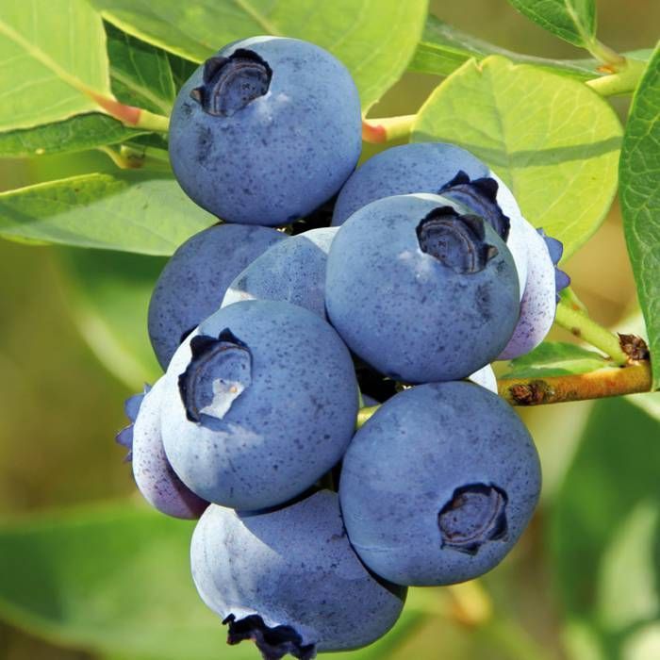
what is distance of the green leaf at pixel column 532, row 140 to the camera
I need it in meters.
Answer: 0.152
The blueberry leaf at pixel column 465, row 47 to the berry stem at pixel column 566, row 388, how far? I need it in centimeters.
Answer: 3.9
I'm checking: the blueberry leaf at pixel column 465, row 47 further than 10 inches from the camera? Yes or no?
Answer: No
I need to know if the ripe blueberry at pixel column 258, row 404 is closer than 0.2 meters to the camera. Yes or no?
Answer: Yes
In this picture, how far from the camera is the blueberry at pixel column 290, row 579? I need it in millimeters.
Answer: 128
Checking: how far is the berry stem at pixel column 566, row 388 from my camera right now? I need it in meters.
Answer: 0.143
